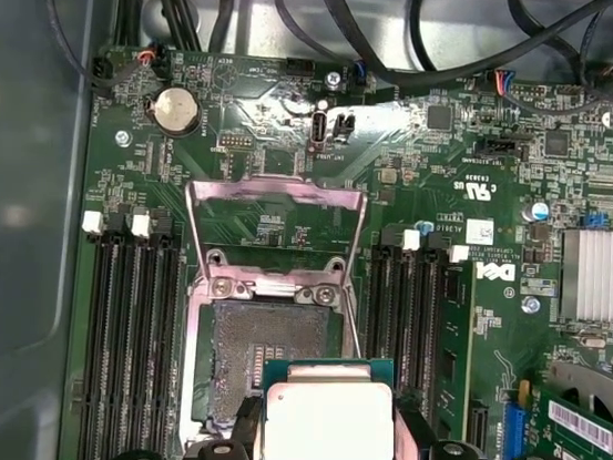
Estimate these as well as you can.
[request] Could you work out the distance between pixel 262,54 and the socket at 266,348, in mm? Tell me briefly.
[reply] The vector from pixel 262,54 to the socket at 266,348 has a length of 144 mm.
[request] depth from camera for the socket at 266,348
I need it in mm. Tell me briefly.
[reply] From the viewpoint of this photo, the socket at 266,348 is 198 mm away.
[request] Please tell me the depth of pixel 207,147 as seen from the camera. I need it in mm. Tell me briefly.
[reply] Pixel 207,147 sits 204 mm from the camera.
[request] Can you tell how far pixel 262,54 is from the camera, in mm? Tell me briefly.
[reply] From the lens, pixel 262,54 is about 222 mm away.
[request] Depth of pixel 322,355 from the viewer, in mm? Tell me briefly.
[reply] Pixel 322,355 is at a depth of 199 mm.
[request] Please determine how far apart pixel 259,289 and pixel 322,355 are. I need it in mm. Tell me briefly.
[reply] From pixel 259,289 to pixel 322,355 it is 41 mm.
